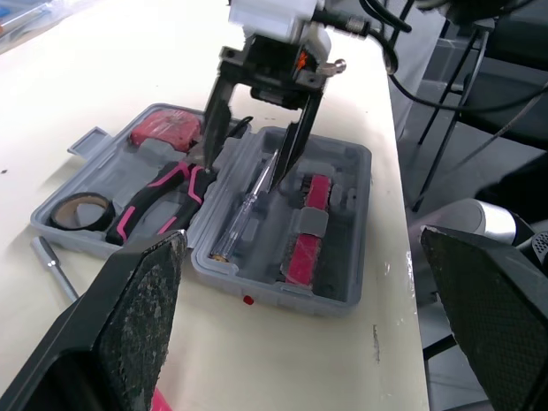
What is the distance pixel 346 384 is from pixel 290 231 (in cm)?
11.1

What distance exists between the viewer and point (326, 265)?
0.255 metres

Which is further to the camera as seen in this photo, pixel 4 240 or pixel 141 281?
pixel 4 240

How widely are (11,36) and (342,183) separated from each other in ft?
1.773

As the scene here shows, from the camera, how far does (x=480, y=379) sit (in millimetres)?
76

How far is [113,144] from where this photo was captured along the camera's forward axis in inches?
12.54

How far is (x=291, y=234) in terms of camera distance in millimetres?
262

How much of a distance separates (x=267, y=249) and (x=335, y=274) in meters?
0.053

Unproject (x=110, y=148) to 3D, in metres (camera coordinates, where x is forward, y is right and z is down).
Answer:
(0.315, -0.150, -0.052)

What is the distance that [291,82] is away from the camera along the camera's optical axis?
22.4 centimetres

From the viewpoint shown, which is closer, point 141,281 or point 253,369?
point 141,281

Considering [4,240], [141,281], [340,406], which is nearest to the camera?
[141,281]

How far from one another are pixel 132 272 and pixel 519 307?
0.242 feet

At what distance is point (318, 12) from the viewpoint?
0.179m

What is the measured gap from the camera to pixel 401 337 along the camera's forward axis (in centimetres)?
23.7

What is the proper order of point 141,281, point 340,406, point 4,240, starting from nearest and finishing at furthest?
point 141,281 < point 340,406 < point 4,240

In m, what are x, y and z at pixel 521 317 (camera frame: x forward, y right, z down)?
(0.063, 0.045, 0.021)

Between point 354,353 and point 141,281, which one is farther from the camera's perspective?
point 354,353

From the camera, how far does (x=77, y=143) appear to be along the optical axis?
32.2 centimetres

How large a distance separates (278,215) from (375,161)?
146 mm

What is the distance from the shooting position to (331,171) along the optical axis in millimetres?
317

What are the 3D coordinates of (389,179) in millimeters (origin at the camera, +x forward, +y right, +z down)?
(352, 117, -26)

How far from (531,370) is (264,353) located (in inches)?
7.25
